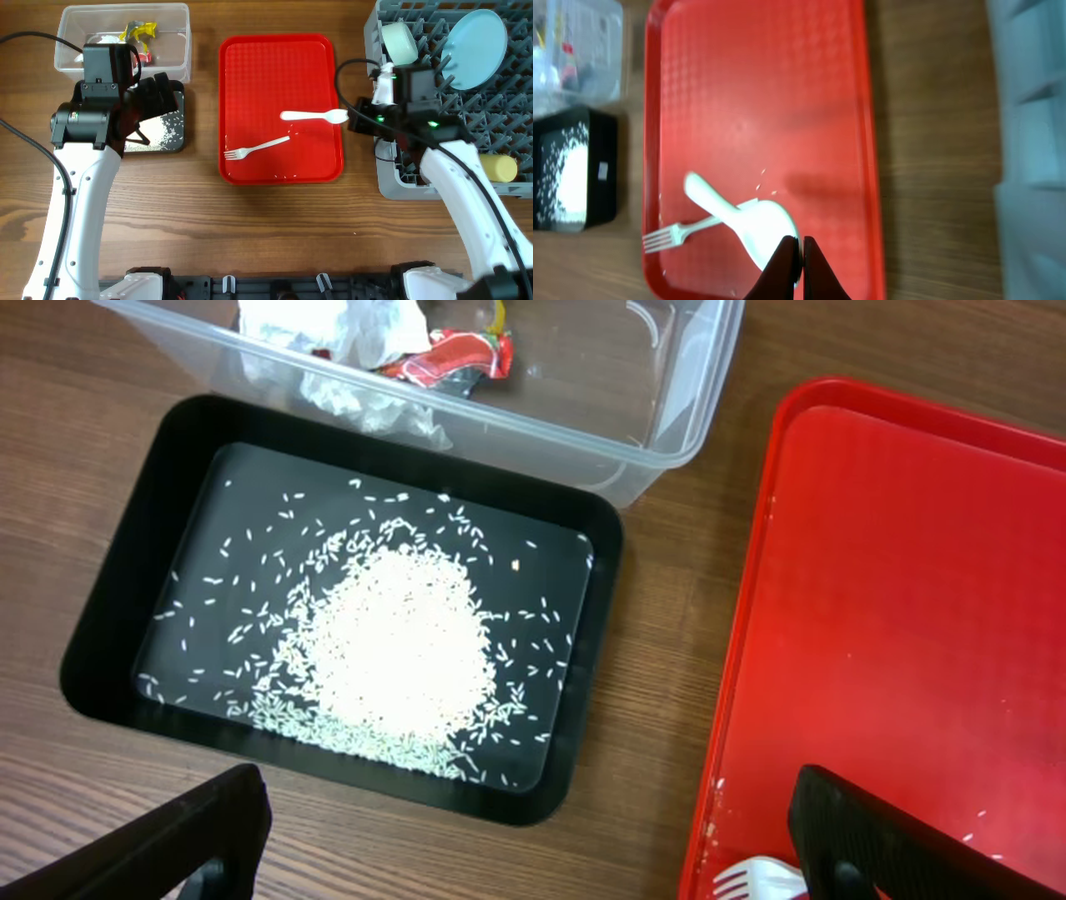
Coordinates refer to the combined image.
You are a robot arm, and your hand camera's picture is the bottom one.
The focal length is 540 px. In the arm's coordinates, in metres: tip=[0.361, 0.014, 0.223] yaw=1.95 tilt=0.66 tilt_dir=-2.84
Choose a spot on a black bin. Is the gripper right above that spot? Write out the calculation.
Black bin: at (100, 617)
Spot straight below the gripper: (507, 735)
Gap right in the image: about -0.228 m
Gap up in the image: about 0.062 m
Image right, in the arm's axes = (cos(yaw), sin(yaw)) = (cos(1.95), sin(1.95)) = (-0.370, 0.929)
Image up, in the arm's axes = (-sin(yaw), cos(yaw)) = (-0.929, -0.370)
Move = gap right * image right + gap up * image up = -0.228 * (-0.370, 0.929) + 0.062 * (-0.929, -0.370) = (0.027, -0.235) m
Target = tip + move = (0.361, 0.014) + (0.027, -0.235) = (0.388, -0.221) m
Length of the move = sqrt(0.027^2 + (-0.235)^2) = 0.237 m
Lined up (within 0.02 m)? 0.237 >= 0.02, so no
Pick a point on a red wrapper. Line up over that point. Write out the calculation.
Red wrapper: at (450, 360)
Spot straight below the gripper: (507, 735)
Gap right in the image: about -0.041 m
Gap up in the image: about 0.232 m
Image right, in the arm's axes = (cos(yaw), sin(yaw)) = (cos(1.95), sin(1.95)) = (-0.370, 0.929)
Image up, in the arm's axes = (-sin(yaw), cos(yaw)) = (-0.929, -0.370)
Move = gap right * image right + gap up * image up = -0.041 * (-0.370, 0.929) + 0.232 * (-0.929, -0.370) = (-0.200, -0.124) m
Target = tip + move = (0.361, 0.014) + (-0.200, -0.124) = (0.161, -0.110) m
Length of the move = sqrt((-0.200)^2 + (-0.124)^2) = 0.235 m
Lined up to begin with (within 0.02 m)? 0.235 >= 0.02, so no
